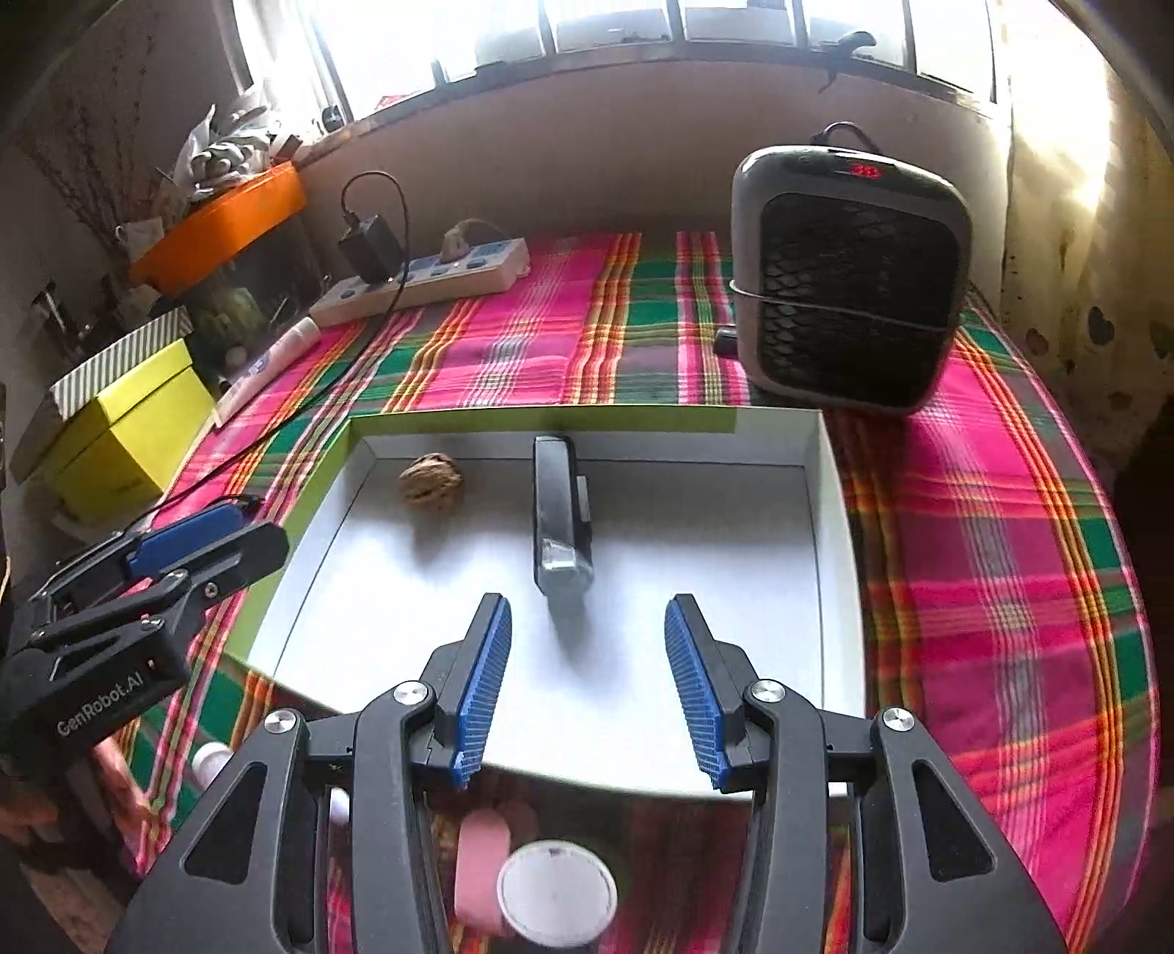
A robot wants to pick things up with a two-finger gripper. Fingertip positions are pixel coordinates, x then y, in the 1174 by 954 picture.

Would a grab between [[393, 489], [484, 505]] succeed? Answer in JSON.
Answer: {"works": true}

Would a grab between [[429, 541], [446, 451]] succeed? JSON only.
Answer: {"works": false, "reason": "blocked"}

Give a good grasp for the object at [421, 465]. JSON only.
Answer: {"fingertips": [[395, 504], [480, 479]]}

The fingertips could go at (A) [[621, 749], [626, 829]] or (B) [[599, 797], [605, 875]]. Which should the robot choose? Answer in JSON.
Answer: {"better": "A", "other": "finger_hits_object"}

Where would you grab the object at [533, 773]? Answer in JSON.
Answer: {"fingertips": [[577, 818], [589, 748]]}

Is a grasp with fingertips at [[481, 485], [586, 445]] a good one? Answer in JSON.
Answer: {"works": false, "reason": "slips"}

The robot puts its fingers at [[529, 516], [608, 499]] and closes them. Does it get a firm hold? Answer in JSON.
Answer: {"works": true}

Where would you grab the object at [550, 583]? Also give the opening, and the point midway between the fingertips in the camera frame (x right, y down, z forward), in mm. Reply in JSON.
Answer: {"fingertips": [[520, 530], [619, 519]], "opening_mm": 43, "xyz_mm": [-6, 14, 191]}

